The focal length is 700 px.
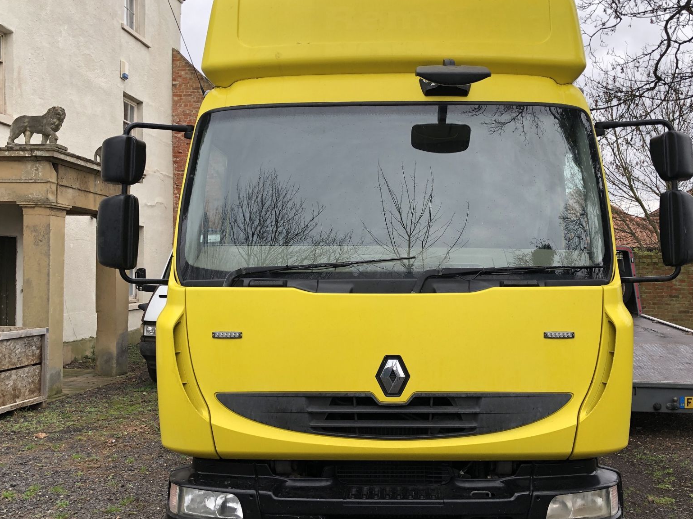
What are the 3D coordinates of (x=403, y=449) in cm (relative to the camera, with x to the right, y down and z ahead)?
(23, 77, 277)

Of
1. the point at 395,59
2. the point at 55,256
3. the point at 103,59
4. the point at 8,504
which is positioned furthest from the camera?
the point at 103,59

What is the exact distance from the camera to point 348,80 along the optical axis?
338 cm

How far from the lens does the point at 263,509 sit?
286cm

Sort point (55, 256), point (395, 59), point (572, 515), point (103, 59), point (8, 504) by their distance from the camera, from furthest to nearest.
point (103, 59) → point (55, 256) → point (8, 504) → point (395, 59) → point (572, 515)

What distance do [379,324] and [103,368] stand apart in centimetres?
902

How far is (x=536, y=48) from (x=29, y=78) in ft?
33.2

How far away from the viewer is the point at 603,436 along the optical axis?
111 inches

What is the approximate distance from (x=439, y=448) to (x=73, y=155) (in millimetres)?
7762

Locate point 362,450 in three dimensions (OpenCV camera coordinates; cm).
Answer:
(6, 77, 279)

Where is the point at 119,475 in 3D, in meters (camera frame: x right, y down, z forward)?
(-1.85, 1.76, 5.71)

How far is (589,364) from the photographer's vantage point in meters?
2.84

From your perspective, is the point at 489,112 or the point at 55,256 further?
the point at 55,256

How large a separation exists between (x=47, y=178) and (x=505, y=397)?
24.6 feet

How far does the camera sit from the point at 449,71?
321 centimetres

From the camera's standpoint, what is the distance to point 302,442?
283cm

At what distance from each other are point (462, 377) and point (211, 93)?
1.87 m

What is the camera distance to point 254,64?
134 inches

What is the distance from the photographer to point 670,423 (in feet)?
25.6

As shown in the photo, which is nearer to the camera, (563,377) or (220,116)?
(563,377)

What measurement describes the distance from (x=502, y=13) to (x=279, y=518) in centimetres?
256

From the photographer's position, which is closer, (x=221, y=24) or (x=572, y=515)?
(x=572, y=515)

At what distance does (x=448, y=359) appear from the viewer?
282cm
